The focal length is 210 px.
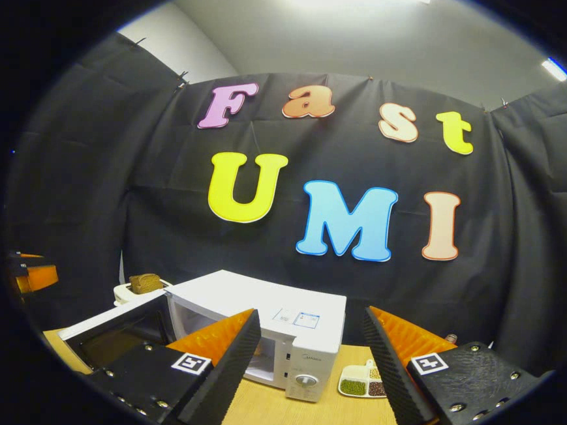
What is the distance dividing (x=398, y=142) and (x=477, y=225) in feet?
1.671

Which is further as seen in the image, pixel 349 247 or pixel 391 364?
pixel 349 247

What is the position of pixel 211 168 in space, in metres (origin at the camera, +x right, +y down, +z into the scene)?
(-0.308, -0.212, 0.834)

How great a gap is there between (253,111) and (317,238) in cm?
69.2

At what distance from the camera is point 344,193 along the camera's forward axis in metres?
0.717

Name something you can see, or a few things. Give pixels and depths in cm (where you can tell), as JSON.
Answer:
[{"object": "divided dish", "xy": [361, 382]}, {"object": "microwave", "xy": [293, 324], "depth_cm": 33.6}]

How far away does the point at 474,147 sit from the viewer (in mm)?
603

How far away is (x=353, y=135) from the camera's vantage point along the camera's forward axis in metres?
0.739

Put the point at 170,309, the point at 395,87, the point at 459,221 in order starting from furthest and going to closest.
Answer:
the point at 395,87, the point at 459,221, the point at 170,309

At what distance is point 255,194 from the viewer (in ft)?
2.574

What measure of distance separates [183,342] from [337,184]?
717 mm

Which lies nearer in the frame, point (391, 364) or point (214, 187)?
point (391, 364)

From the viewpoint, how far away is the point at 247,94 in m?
0.851

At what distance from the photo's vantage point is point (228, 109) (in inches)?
34.08

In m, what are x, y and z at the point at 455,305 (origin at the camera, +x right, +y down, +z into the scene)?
(0.663, 0.411, 0.532)

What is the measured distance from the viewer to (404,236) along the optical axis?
64.7 centimetres

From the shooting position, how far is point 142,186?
86.7cm

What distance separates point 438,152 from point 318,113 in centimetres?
53.3
